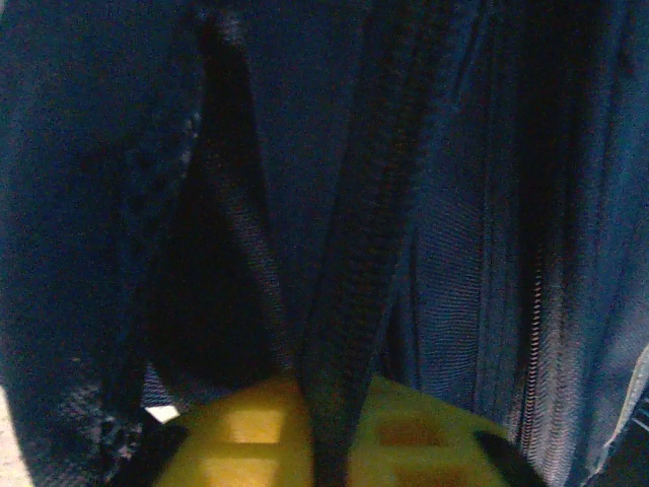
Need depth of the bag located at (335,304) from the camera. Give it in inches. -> 2.7 inches from the camera.
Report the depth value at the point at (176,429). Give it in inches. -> That's 2.5 inches.
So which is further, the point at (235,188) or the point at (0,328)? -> That's the point at (235,188).
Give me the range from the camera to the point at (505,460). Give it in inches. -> Its depth is about 2.2 inches.
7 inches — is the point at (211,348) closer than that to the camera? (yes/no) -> Yes
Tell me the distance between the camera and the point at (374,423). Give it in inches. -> I'd say 2.6 inches.
